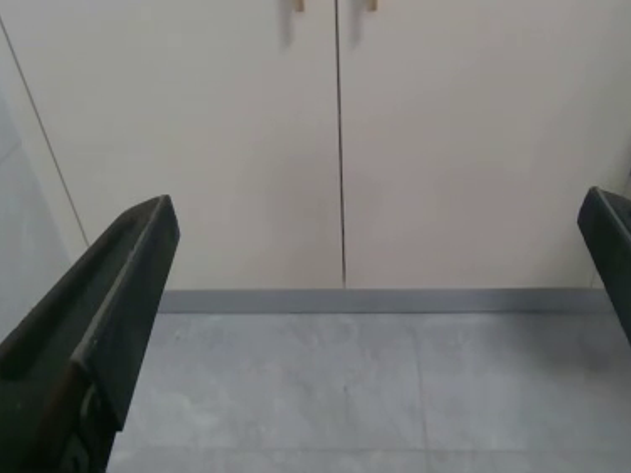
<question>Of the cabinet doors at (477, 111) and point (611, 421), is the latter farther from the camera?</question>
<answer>Yes</answer>
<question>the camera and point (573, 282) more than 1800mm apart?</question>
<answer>No</answer>
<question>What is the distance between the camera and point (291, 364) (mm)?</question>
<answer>Estimated at 945mm.</answer>
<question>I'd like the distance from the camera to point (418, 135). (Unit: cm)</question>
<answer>Roughly 72.6cm.</answer>
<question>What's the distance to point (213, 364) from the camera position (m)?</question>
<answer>0.956m from the camera.</answer>
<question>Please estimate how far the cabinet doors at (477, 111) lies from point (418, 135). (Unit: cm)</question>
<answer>They're about 8.2cm apart.</answer>
